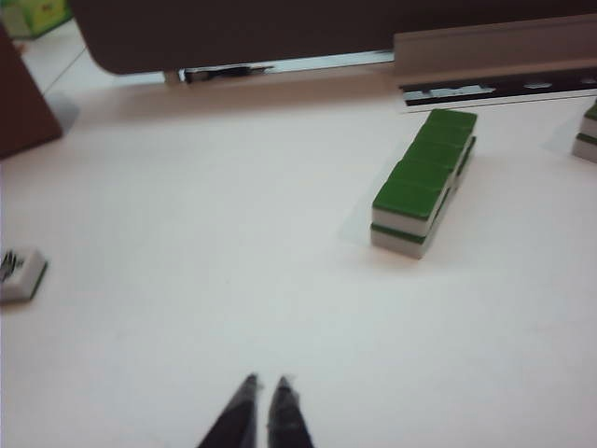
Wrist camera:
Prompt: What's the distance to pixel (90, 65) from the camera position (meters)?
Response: 0.733

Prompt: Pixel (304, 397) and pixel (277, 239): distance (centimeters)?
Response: 14.6

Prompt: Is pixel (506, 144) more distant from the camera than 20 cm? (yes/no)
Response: Yes.

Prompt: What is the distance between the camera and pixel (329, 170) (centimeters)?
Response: 44.3

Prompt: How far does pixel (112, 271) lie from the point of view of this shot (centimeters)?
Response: 35.8

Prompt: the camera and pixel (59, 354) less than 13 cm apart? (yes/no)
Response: No.

